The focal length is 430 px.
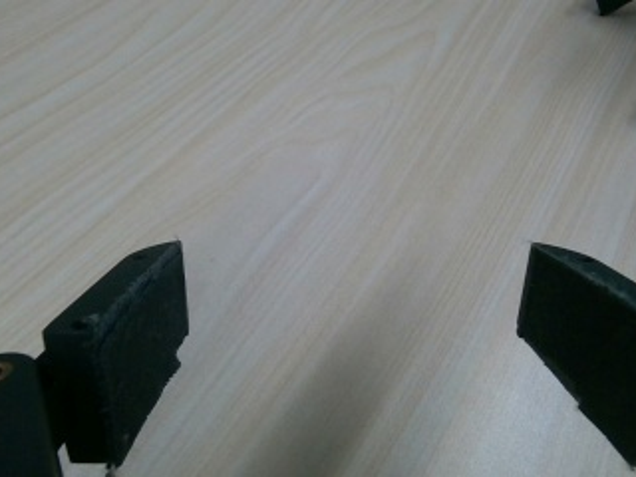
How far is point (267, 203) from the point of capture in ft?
0.61

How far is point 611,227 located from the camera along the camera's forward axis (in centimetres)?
18.9

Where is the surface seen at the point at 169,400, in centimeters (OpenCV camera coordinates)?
(-5.0, 5.5, 14.4)

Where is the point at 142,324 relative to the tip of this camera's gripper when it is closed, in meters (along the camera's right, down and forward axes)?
(-0.041, 0.008, -0.037)

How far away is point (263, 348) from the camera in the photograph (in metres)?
0.15

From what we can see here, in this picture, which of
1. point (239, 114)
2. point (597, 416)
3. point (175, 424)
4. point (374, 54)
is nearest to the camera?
point (597, 416)

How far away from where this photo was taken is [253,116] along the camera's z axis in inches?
8.30

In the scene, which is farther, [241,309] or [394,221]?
[394,221]

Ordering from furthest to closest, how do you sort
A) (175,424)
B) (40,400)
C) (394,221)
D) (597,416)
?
(394,221)
(175,424)
(597,416)
(40,400)

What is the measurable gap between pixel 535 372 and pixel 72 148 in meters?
0.21

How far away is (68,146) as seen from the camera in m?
0.20

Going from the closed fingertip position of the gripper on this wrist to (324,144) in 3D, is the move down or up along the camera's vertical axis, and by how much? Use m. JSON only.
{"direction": "up", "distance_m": 0.052}

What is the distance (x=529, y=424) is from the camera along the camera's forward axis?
147 mm

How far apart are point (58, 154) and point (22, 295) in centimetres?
6.8

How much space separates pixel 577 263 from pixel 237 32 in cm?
22.0

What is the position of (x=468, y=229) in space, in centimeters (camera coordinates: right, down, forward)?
(6.4, -0.4, 18.5)

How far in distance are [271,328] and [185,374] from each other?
3.3cm

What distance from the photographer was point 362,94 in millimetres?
222

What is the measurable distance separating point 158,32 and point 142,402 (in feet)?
0.73

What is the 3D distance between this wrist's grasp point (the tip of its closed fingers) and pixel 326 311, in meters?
0.05

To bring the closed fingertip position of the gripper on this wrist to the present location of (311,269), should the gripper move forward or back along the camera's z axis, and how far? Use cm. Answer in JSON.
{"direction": "forward", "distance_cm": 5.8}

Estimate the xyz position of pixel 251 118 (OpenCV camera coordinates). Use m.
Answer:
(-0.032, -0.058, 0.210)

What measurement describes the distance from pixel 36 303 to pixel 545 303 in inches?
6.57

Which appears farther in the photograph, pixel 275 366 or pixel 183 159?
pixel 183 159

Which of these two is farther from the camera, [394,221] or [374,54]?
[374,54]

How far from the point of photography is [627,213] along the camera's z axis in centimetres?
19.3

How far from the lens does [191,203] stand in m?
0.18
